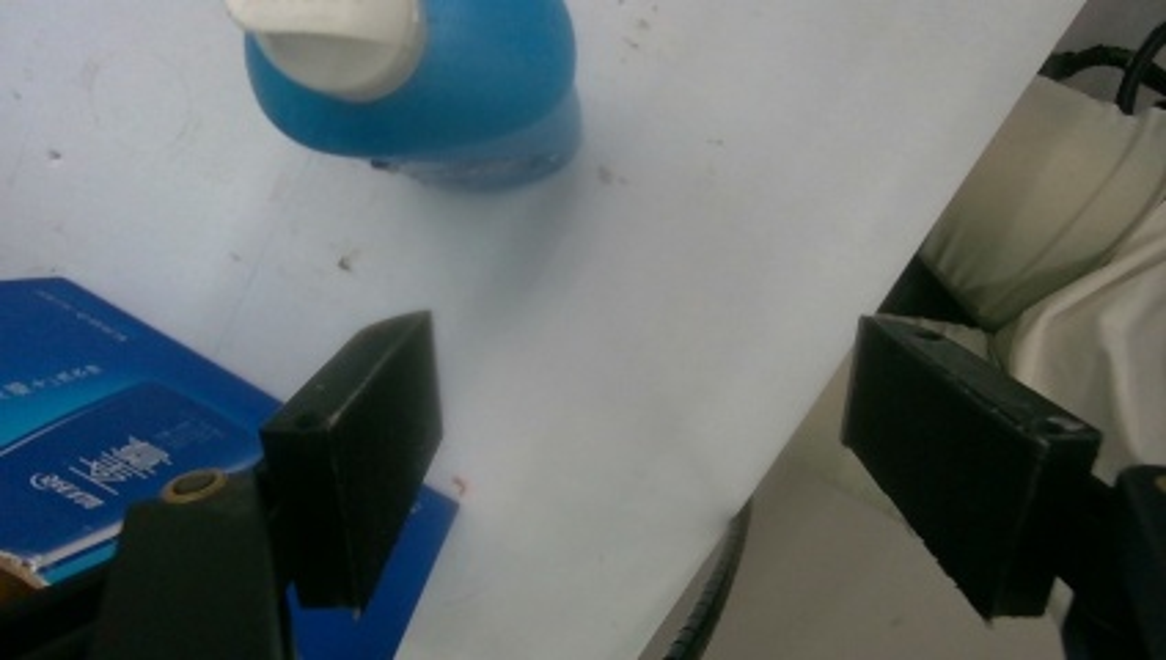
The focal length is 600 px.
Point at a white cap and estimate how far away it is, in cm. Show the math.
Position in the image: (342, 45)
Opposite edges: (265, 50), (422, 50)
Size in the image = 422 - 265 = 157 px
Real size: about 3.0 cm
Distance from the camera = focal length * real size / size in the image = 600 * 3.0 / 157 = 11.5 cm
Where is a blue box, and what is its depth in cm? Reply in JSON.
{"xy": [127, 413], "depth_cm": 24.6}
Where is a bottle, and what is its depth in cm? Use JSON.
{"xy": [422, 86], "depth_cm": 13.6}
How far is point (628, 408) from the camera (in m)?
0.328
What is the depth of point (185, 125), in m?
0.301
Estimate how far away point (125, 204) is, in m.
0.308
